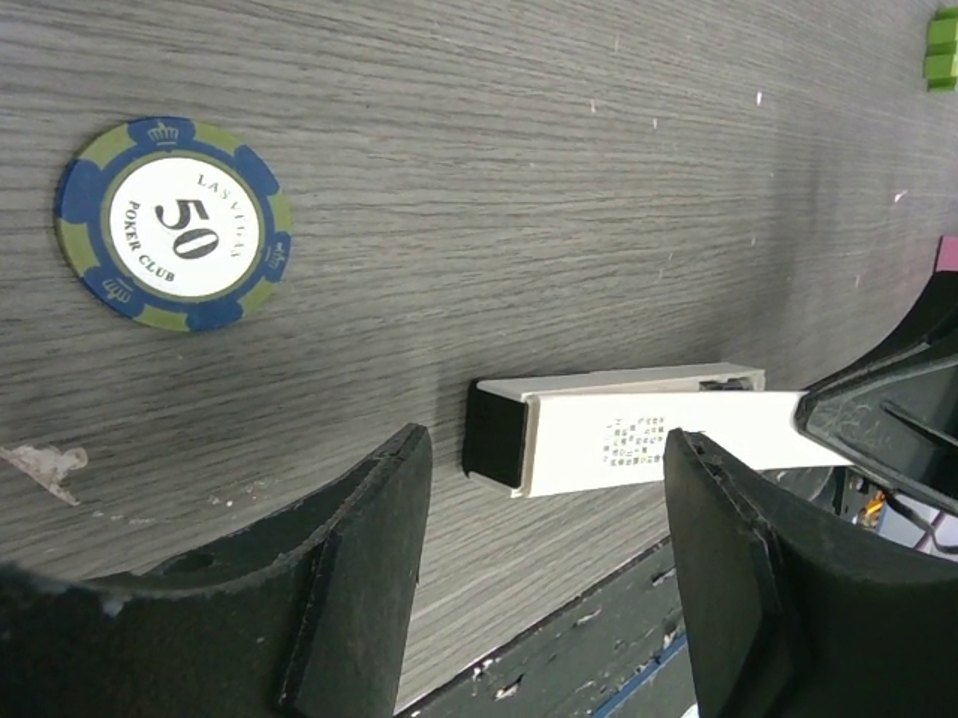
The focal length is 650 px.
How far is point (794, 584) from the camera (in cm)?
7.1
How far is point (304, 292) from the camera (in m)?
0.144
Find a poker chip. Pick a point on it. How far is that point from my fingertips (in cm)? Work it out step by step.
Where the fingertips would meet: pixel (556, 440), depth ≈ 14.9 cm
Poker chip: pixel (171, 205), depth ≈ 11.9 cm
Ahead = object depth − fingertip depth = 11.9 − 14.9 = -3.0 cm
Right of the fingertips ≈ -7.1 cm
Down from the fingertips ≈ -4.7 cm
Total distance = √(ahead² + right² + down²) = √((-3.0)² + (-7.1)² + (-4.7)²) = 9.0 cm
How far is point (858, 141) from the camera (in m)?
0.382
